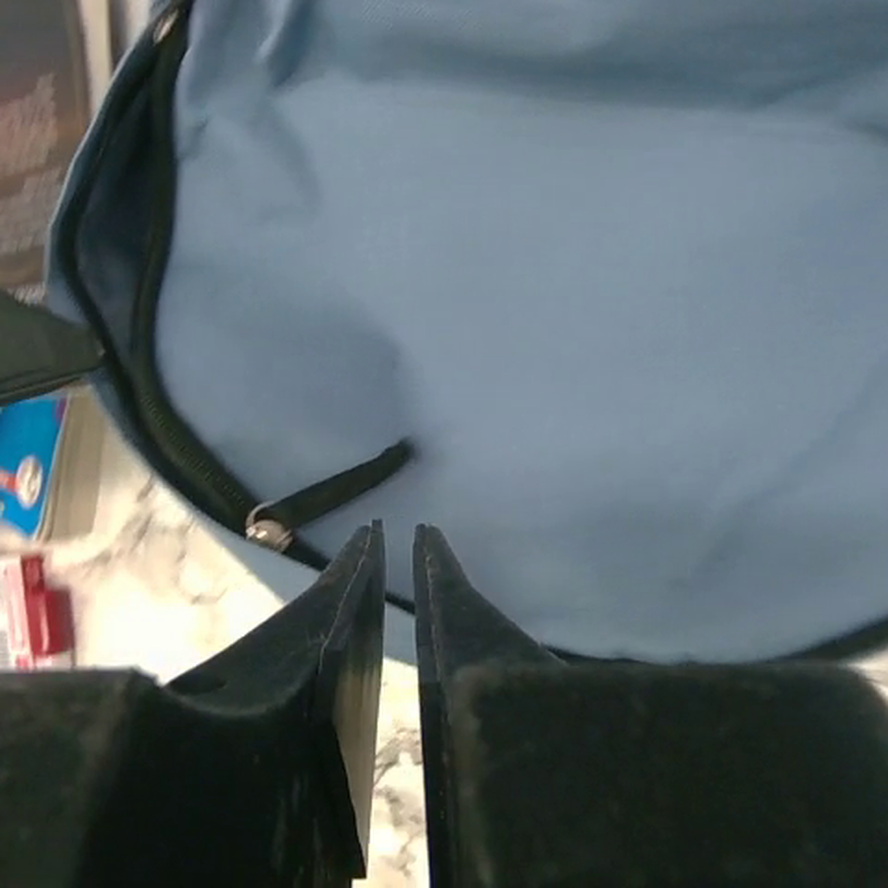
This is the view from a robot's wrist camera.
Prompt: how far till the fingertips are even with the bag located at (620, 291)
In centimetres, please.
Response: 11.1cm in the pointing direction.

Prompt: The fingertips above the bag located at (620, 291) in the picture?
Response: No.

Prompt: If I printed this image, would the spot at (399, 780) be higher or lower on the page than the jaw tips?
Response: In the image, the spot at (399, 780) appears lower than the jaw tips.

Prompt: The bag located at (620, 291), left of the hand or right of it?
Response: Right, I think.

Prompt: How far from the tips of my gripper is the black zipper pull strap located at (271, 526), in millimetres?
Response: 82mm away.

